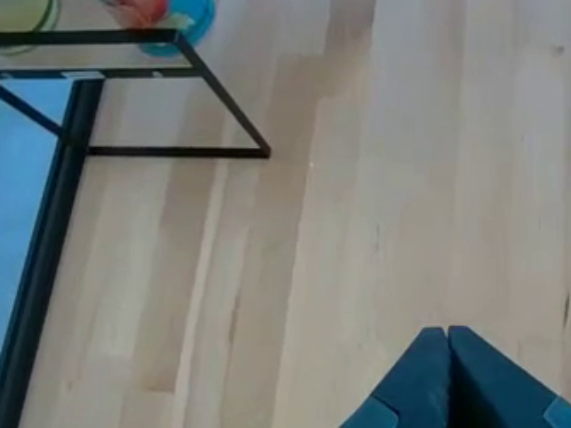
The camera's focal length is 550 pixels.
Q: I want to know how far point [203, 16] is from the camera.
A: 0.424m
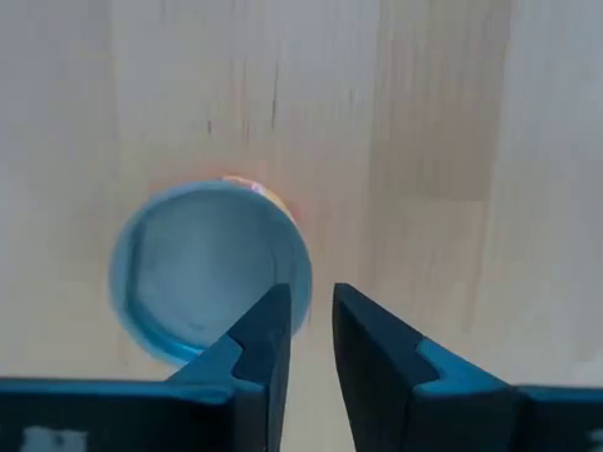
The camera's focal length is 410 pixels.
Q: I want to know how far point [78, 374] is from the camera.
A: 0.162m
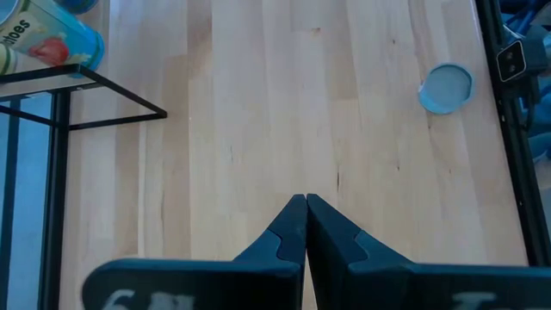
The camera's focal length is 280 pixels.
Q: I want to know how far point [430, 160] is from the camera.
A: 0.399m
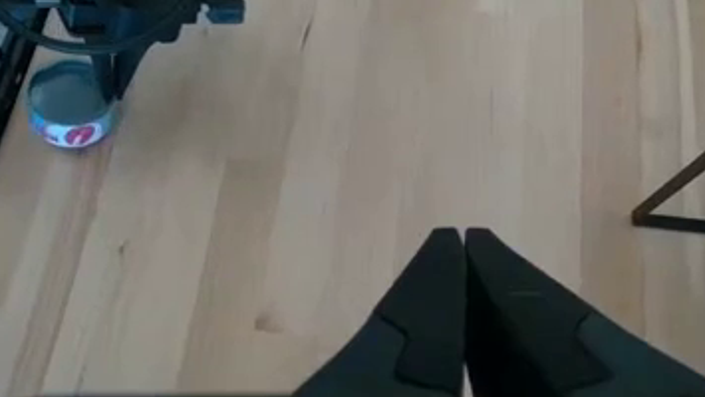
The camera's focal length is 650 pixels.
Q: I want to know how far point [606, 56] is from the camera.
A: 0.540m
